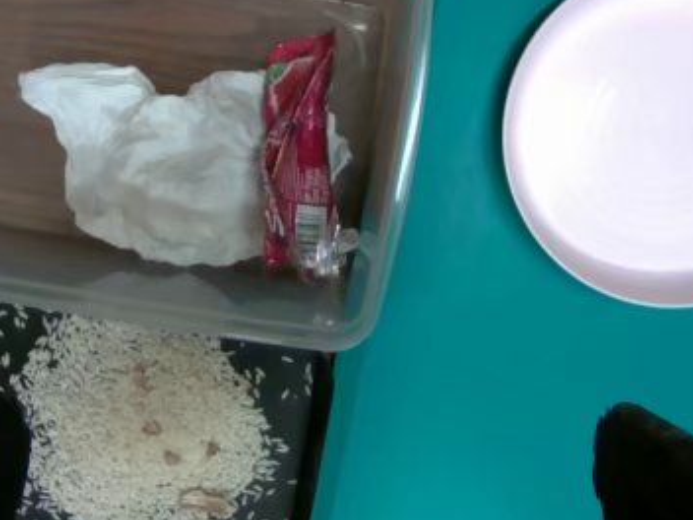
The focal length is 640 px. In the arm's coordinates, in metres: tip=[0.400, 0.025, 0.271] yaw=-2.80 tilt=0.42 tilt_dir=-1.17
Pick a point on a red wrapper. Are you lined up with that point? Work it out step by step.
Red wrapper: pixel (302, 219)
Going straight down, the gripper lands at: (325, 247)
Offset right in the image ≈ -0.012 m
Offset up in the image ≈ 0.015 m
Image right, in the arm's axes = (cos(yaw), sin(yaw)) = (cos(-2.80), sin(-2.80)) = (-0.942, -0.335)
Image up, in the arm's axes = (-sin(yaw), cos(yaw)) = (0.335, -0.942)
Move = offset right × image right + offset up × image up = -0.012 × (-0.942, -0.335) + 0.015 × (0.335, -0.942) = (0.016, -0.010) m
Target = tip + move = (0.400, 0.025) + (0.016, -0.010) = (0.416, 0.015) m
Length of the move = √(0.016² + (-0.010)²) = 0.019 m
Lined up (within 0.02 m)? 0.019 < 0.02, so yes
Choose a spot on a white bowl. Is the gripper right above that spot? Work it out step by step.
White bowl: pixel (682, 134)
Going straight down, the gripper lands at: (325, 247)
Offset right in the image ≈ 0.200 m
Offset up in the image ≈ 0.063 m
Image right, in the arm's axes = (cos(yaw), sin(yaw)) = (cos(-2.80), sin(-2.80)) = (-0.942, -0.335)
Image up, in the arm's axes = (-sin(yaw), cos(yaw)) = (0.335, -0.942)
Move = offset right × image right + offset up × image up = 0.200 × (-0.942, -0.335) + 0.063 × (0.335, -0.942) = (-0.167, -0.126) m
Target = tip + move = (0.400, 0.025) + (-0.167, -0.126) = (0.233, -0.101) m
Length of the move = √((-0.167)² + (-0.126)²) = 0.209 m
Lined up (within 0.02 m)? 0.209 ≥ 0.02, so no
